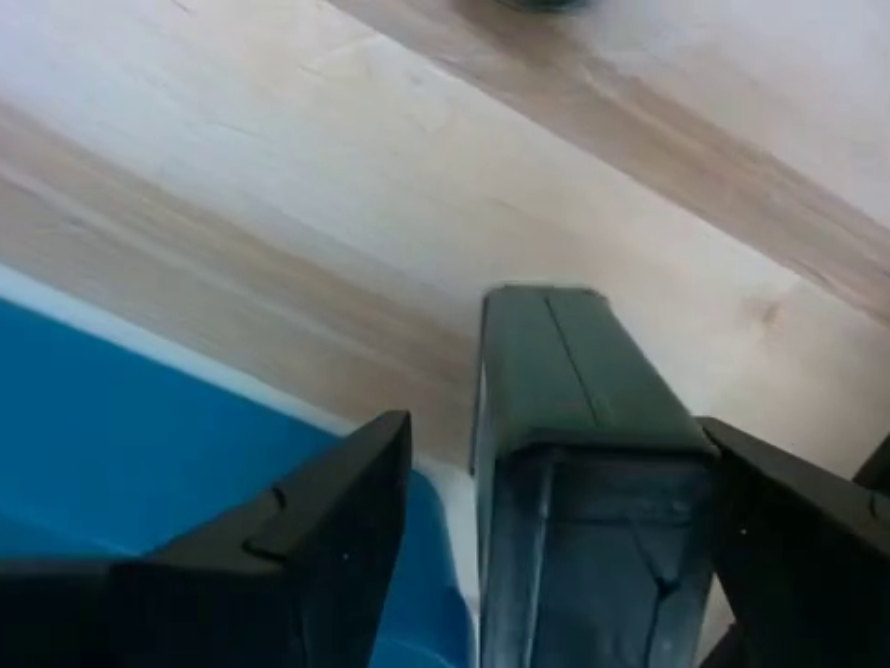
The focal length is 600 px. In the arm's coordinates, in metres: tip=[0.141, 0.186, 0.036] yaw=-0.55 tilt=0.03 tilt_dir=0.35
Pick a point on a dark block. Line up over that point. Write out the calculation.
Dark block: pixel (553, 372)
Spot straight below the gripper: (553, 439)
Error right in the image ≈ -0.001 m
Error up in the image ≈ 0.015 m
Image right, in the arm's axes = (cos(yaw), sin(yaw)) = (cos(-0.55), sin(-0.55)) = (0.853, -0.523)
Image up, in the arm's axes = (-sin(yaw), cos(yaw)) = (0.523, 0.853)
Move = error right × image right + error up × image up = -0.001 × (0.853, -0.523) + 0.015 × (0.523, 0.853) = (0.007, 0.013) m
New position = tip + move = (0.141, 0.186) + (0.007, 0.013) = (0.148, 0.199) m
Length of the move = √(0.007² + 0.013²) = 0.015 m
Lined up before the move (within 0.02 m)? 0.015 < 0.02, so yes
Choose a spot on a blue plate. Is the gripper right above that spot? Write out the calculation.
Blue plate: pixel (69, 446)
Spot straight below the gripper: (553, 439)
Error right in the image ≈ -0.095 m
Error up in the image ≈ -0.006 m
Image right, in the arm's axes = (cos(yaw), sin(yaw)) = (cos(-0.55), sin(-0.55)) = (0.853, -0.523)
Image up, in the arm's axes = (-sin(yaw), cos(yaw)) = (0.523, 0.853)
Move = error right × image right + error up × image up = -0.095 × (0.853, -0.523) + (-0.006) × (0.523, 0.853) = (-0.084, 0.045) m
New position = tip + move = (0.141, 0.186) + (-0.084, 0.045) = (0.057, 0.231) m
Length of the move = √((-0.084)² + 0.045²) = 0.095 m
Lined up (within 0.02 m)? 0.095 ≥ 0.02, so no
